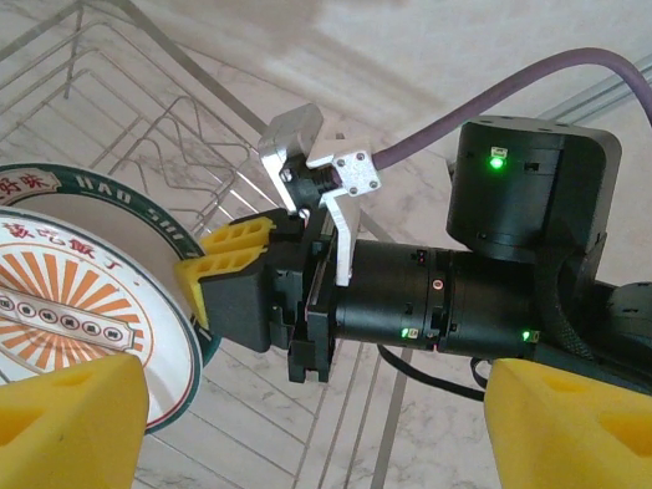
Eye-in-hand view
Which would the camera see as farther away: the emblem at pixel (34, 309) or the point at (152, 27)? Answer in a sentence.
Answer: Between the point at (152, 27) and the emblem at pixel (34, 309), the one that lies farther from the camera is the point at (152, 27).
which one is more distant the point at (422, 432) or the point at (575, 253)
Answer in a sentence.
Answer: Between the point at (575, 253) and the point at (422, 432), the one that lies farther from the camera is the point at (422, 432).
Depth to the point at (192, 341), please. Answer in a sentence.
Answer: Along the camera's viewing axis, the point at (192, 341) is 263 millimeters out.
Which is farther out, the point at (186, 115) or the point at (535, 402)? Answer in a sentence.
Answer: Comparing how far the point at (186, 115) and the point at (535, 402) are from the camera, the farther is the point at (186, 115).
depth of the point at (650, 29)
Answer in a sentence.
Answer: The point at (650, 29) lies at roughly 616 millimeters from the camera.
How far off is the point at (422, 432) from the emblem at pixel (34, 309)? Answer in a sentence.
Answer: Taking depth into account, the emblem at pixel (34, 309) and the point at (422, 432) are 469 millimeters apart.
